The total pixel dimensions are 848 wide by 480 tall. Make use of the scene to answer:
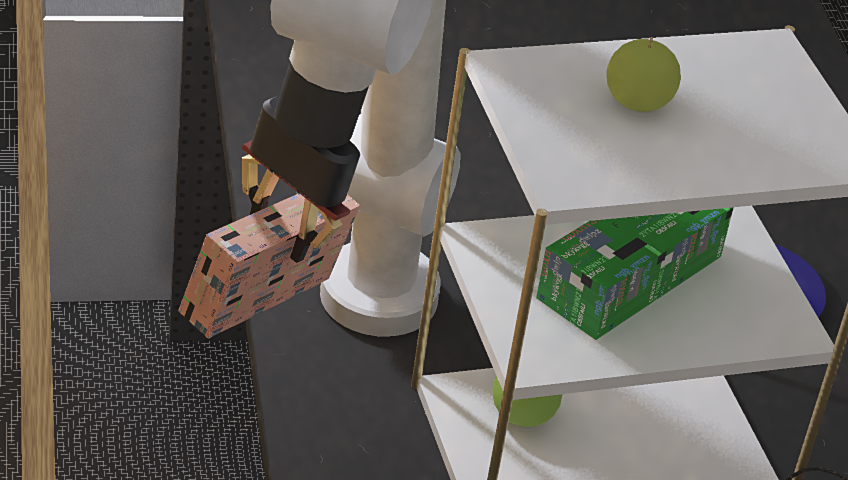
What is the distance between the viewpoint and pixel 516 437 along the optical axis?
7.201 ft

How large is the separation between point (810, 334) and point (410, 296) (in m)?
0.466

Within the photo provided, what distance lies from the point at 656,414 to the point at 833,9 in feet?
7.626

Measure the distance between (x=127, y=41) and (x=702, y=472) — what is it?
51.91 inches

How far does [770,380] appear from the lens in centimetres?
232.5

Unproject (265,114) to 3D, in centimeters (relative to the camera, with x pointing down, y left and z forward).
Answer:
(-11.1, 14.0, 189.8)

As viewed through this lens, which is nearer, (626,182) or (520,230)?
(626,182)

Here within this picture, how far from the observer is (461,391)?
2238 mm

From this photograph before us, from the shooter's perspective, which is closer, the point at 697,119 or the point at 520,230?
the point at 697,119

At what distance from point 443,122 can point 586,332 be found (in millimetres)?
659

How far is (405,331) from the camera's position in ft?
7.578

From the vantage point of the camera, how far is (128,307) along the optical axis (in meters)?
3.479

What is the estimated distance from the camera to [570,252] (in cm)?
200.1

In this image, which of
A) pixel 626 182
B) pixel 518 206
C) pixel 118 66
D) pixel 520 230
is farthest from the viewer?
pixel 118 66

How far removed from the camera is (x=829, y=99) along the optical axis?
1.987 m

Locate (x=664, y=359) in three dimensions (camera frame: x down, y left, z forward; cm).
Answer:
(11.1, -22.4, 199.9)

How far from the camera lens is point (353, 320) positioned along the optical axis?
229.9 centimetres

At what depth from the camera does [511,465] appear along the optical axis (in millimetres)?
2164

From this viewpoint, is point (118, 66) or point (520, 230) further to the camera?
point (118, 66)

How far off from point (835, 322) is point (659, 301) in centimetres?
42.2

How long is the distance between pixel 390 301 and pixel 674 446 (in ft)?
1.118

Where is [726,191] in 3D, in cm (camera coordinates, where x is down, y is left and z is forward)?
(-4.2, -26.2, 186.3)

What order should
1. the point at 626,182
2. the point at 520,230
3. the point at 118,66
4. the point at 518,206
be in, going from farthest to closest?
the point at 118,66, the point at 518,206, the point at 520,230, the point at 626,182
